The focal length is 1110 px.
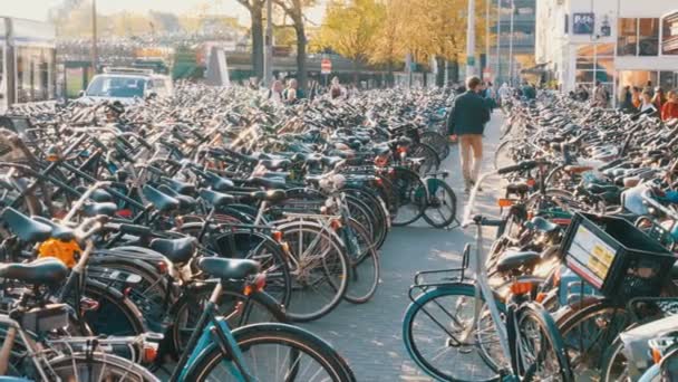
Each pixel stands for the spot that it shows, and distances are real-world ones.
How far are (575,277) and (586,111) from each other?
656 inches

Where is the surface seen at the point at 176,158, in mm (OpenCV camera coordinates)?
(-1522, -309, 10422)

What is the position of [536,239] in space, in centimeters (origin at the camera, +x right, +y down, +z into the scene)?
(115, 28, 645)

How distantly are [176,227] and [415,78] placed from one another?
61.1 m

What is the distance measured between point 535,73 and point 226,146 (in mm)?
55894

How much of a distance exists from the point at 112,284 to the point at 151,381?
1512 mm

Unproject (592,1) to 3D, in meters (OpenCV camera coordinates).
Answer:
(11.37, -8.47, 49.78)

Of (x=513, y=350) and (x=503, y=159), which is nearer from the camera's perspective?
(x=513, y=350)

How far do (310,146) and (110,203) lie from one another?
6227mm

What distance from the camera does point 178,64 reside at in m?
48.3

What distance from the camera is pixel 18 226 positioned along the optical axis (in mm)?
4828

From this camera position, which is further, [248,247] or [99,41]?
[99,41]

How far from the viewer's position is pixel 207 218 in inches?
263

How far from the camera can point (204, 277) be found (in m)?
5.84

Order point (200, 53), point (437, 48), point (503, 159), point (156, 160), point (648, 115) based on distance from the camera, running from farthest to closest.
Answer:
point (437, 48) > point (200, 53) > point (503, 159) > point (648, 115) > point (156, 160)

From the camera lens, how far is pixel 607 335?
5.11m

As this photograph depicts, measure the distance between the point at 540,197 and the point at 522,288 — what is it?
3030 millimetres

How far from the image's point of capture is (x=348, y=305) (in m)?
8.30

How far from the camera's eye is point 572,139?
13047 millimetres

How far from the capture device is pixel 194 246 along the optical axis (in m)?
5.31

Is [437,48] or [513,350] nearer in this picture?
[513,350]

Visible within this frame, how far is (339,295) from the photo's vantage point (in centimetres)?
778

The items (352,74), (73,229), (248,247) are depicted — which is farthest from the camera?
(352,74)
